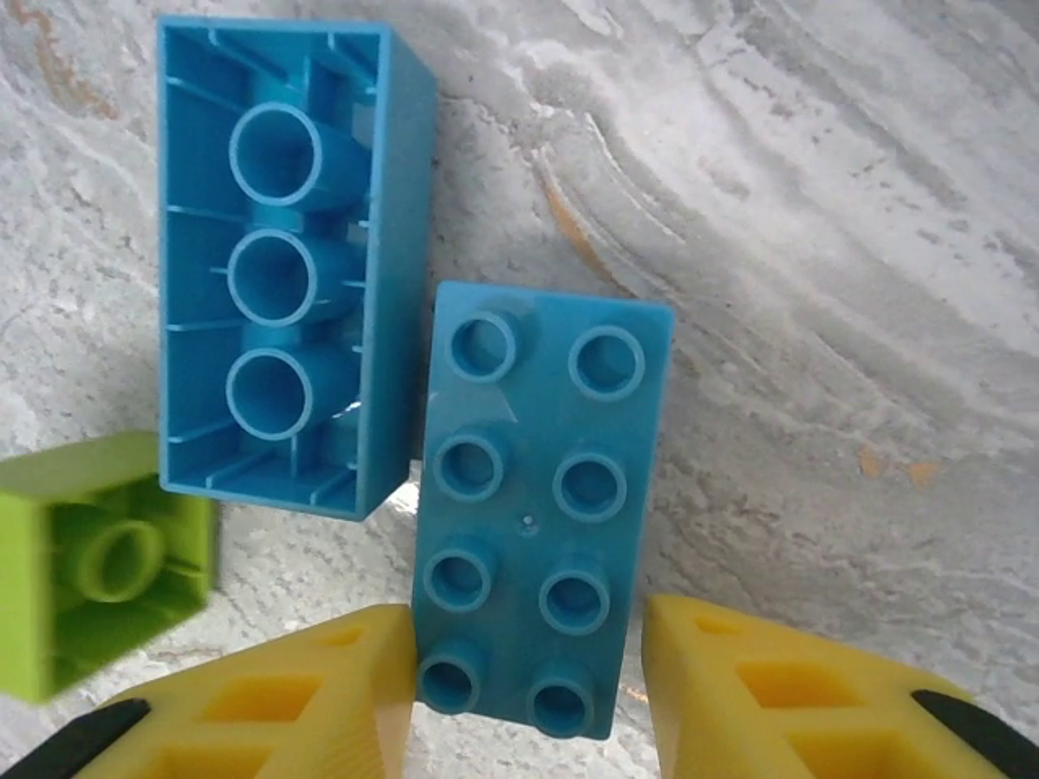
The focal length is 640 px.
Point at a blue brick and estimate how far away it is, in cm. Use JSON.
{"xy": [546, 380], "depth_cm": 8.5}
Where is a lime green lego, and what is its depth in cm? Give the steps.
Pixel: (106, 555)
Edges: (107, 438), (107, 662)
Span in the image = 662 − 438 = 224 px
Actual span ≈ 3.6 cm
Depth = focal length × actual span / span in the image = 640 × 3.6 / 224 = 10.3 cm
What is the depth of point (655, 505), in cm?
10.4
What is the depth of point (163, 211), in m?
0.08
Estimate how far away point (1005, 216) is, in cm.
8.9
